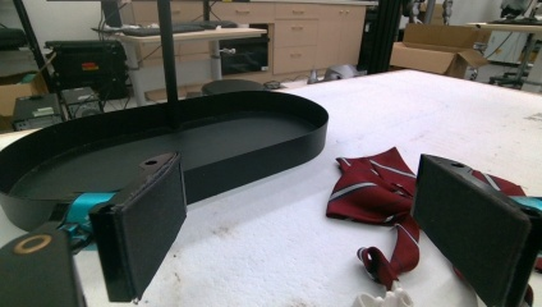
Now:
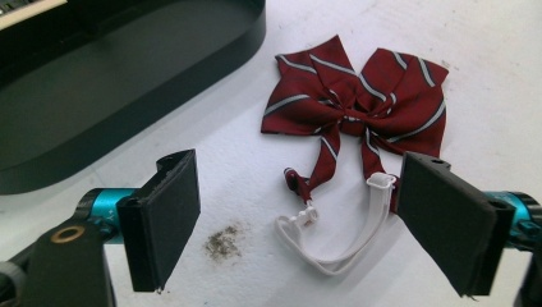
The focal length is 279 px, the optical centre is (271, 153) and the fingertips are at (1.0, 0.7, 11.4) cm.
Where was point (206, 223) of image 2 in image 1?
[262, 299]
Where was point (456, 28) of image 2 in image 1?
[509, 158]
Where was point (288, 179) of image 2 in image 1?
[364, 259]
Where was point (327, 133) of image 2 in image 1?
[402, 222]
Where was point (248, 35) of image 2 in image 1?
[308, 139]
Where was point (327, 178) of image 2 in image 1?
[411, 267]
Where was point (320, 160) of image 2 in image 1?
[399, 246]
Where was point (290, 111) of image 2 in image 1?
[358, 198]
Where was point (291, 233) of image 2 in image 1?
out of view
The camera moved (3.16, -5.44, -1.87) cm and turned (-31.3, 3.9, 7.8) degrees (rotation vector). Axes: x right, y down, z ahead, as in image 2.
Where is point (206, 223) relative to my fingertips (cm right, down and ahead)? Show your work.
Match in image 1: (262, 299)
Lens distortion: small
Corrected for the turn = (262, 299) rotated by (31.3, -3.9, -7.8) degrees = (253, 137)
Parallax in y = 137 - 223 = -86 px
Pixels from centre = 137 - 153 = -16 px
Depth = (focal length × move down - pixels from centre × move ahead) / parallax = (279 × (-5.44) - (-16) × (-1.87)) / (-86) = (-1517.76 - 29.92) / (-86) = -1547.68 / (-86) = 18.0 cm
Right of the camera = (x - centre x) × depth / focal length = (206 - 271) × 18.0 / 279 = -4.2 cm
Down from the camera = (y - centre y) × depth / focal length = (223 - 153) × 18.0 / 279 = 4.5 cm
Offset = (right, down, depth) - fingertips = (-4.2, 4.5, 18.0) - (1.0, 0.7, 11.4) = (-5.2, 3.8, 6.6) cm
Would the fingertips close on that exact spot? no
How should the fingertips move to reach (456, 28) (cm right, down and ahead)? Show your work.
Match in image 1: (509, 158)
Lens distortion: small
Corrected for the turn = (509, 158) rotated by (31.3, -3.9, -7.8) degrees = (506, -43)
Parallax in y = -43 - 28 = -71 px
Pixels from centre = -43 - 153 = -196 px
Depth = (focal length × move down - pixels from centre × move ahead) / parallax = (279 × (-5.44) - (-196) × (-1.87)) / (-71) = (-1517.76 - 366.52) / (-71) = -1884.28 / (-71) = 26.5 cm
Right of the camera ≈ 17.9 cm
Down from the camera ≈ -12.1 cm
Offset = (right, down, depth) - fingertips = (17.9, -12.1, 26.5) - (1.0, 0.7, 11.4) = (16.9, -12.8, 15.1) cm
Would the fingertips close on that exact spot? no
